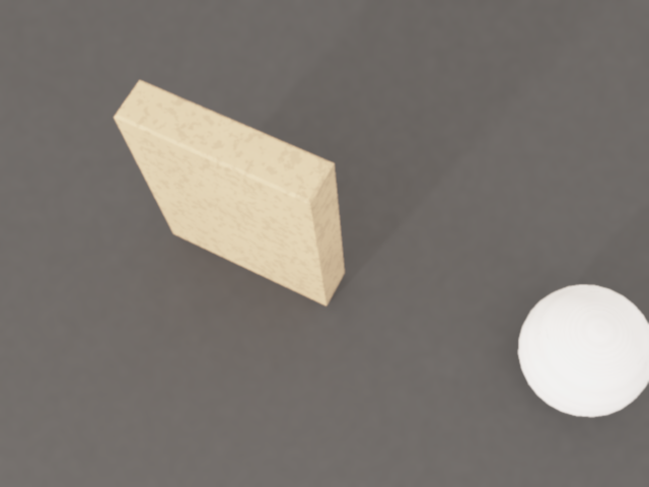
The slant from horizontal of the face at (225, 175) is 90°.
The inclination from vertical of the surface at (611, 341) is 79°.
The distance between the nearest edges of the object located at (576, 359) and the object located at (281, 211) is 6 cm.
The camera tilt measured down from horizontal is 66°.
